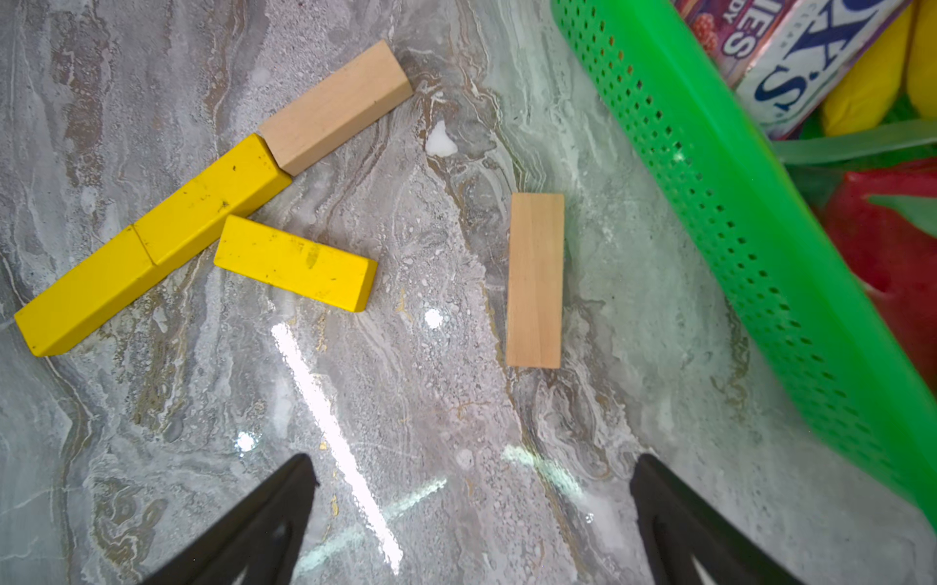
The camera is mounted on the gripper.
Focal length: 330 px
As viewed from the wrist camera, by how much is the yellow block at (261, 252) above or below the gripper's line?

Go 1.9 centimetres up.

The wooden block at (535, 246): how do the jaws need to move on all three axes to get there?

Move 3.5 centimetres right, 2.6 centimetres up and 10.8 centimetres forward.

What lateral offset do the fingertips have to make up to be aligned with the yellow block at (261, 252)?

Best guess: 12.1 centimetres left.

